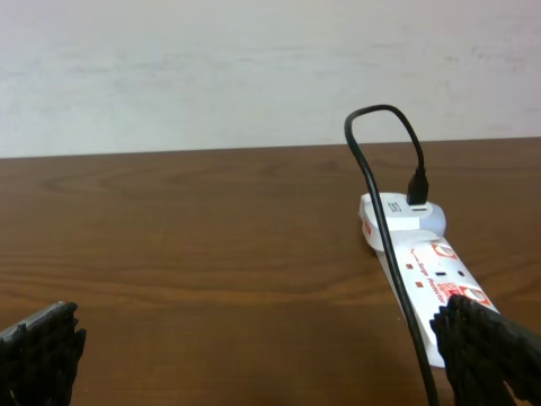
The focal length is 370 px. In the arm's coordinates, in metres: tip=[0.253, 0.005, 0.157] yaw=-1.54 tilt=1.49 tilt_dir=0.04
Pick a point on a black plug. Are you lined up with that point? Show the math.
Black plug: at (418, 182)
Spot straight below the gripper: below the picture
Gap right in the picture ≈ 0.146 m
Gap up in the picture ≈ 0.231 m
Picture right, in the arm's axes = (cos(yaw), sin(yaw)) = (cos(-1.54), sin(-1.54)) = (0.031, -1.000)
Picture up, in the arm's axes = (-sin(yaw), cos(yaw)) = (1.000, 0.031)
Move = gap right * picture right + gap up * picture up = 0.146 * (0.031, -1.000) + 0.231 * (1.000, 0.031) = (0.236, -0.139) m
New position = tip + move = (0.253, 0.005) + (0.236, -0.139) = (0.489, -0.134) m
Distance to move = sqrt(0.236^2 + (-0.139)^2) = 0.274 m
Lined up (within 0.02 m)? 0.274 >= 0.02, so no
